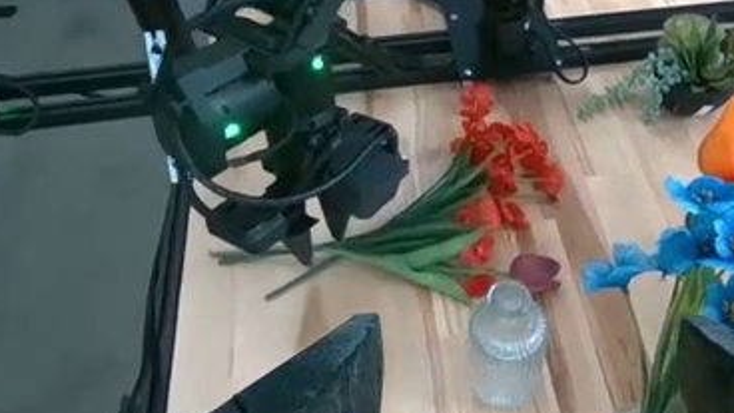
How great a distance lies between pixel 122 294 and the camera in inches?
67.24

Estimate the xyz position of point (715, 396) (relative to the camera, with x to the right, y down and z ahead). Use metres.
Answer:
(0.049, 0.027, 0.083)

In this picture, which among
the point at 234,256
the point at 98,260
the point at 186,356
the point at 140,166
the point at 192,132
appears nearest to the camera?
the point at 192,132

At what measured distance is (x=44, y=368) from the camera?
5.280 ft

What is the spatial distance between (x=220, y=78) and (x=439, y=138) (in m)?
0.33

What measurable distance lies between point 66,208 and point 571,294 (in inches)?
65.72

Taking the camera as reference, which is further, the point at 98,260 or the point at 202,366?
the point at 98,260

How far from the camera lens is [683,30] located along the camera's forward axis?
63.9 cm

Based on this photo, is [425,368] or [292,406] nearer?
[292,406]

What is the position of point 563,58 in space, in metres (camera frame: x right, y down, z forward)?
(0.235, -0.177, 0.751)

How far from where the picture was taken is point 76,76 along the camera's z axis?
32.53 inches

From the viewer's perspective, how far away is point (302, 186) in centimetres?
51.8

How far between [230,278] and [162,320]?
6.8 centimetres

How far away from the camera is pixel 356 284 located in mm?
611

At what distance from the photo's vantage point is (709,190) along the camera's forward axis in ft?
0.82

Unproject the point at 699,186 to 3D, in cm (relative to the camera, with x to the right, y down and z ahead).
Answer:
(14.0, -0.9, 25.4)

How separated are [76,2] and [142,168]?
105.7 centimetres

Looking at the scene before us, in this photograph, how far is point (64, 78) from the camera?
0.83m

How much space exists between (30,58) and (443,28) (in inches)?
81.95

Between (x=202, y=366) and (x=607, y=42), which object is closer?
(x=202, y=366)

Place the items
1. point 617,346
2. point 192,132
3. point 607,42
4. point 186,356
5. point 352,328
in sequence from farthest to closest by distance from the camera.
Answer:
point 607,42 > point 186,356 > point 617,346 > point 192,132 > point 352,328

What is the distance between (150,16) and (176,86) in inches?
12.22

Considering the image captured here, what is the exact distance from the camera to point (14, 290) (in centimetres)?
176.4
